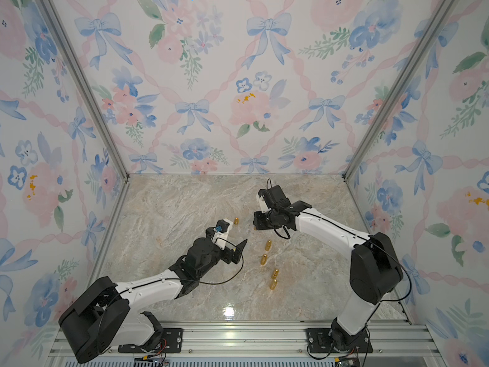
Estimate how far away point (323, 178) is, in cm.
122.7
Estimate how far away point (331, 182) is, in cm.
121.1
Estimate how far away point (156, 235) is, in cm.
100.9
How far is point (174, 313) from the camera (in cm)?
81.3
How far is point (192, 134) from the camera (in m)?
1.08
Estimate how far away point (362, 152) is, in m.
1.12
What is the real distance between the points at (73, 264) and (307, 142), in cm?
111.3
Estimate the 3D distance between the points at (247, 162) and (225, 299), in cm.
67.5
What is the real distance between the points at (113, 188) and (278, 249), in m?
0.85
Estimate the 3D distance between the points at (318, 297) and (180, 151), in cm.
87.1
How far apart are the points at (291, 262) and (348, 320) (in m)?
0.32
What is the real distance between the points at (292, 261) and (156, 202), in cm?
67.0
